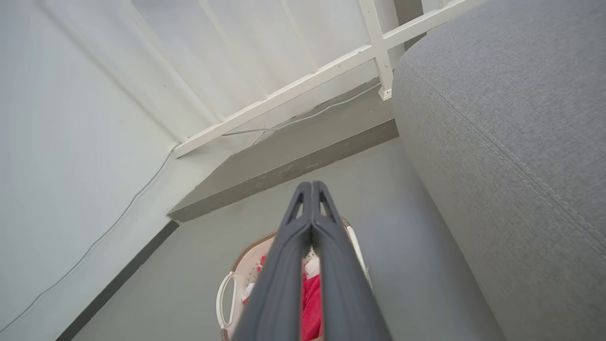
distance camera the surface at column 523, row 51
Answer in millimetres. Digits only.
233
distance camera the surface at column 278, row 71
Answer in millimetres. Digits only.
972
distance camera the surface at column 547, row 93
Answer in millimetres. Digits only.
191
distance camera the surface at column 473, row 80
Answer in millimetres. Digits only.
260
